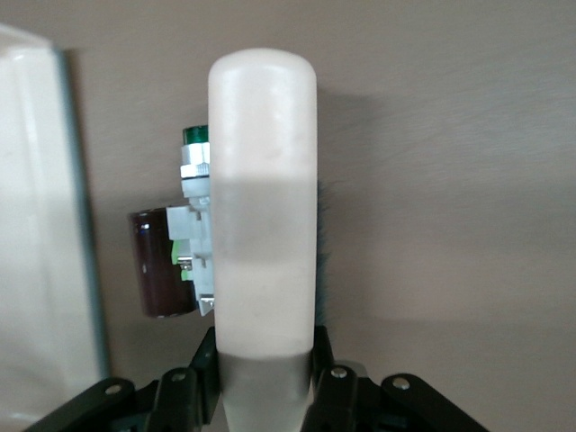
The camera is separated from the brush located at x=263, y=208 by 10.2 cm.
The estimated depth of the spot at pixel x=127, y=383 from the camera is 11.1 cm.
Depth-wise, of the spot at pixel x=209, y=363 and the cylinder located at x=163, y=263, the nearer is the spot at pixel x=209, y=363.
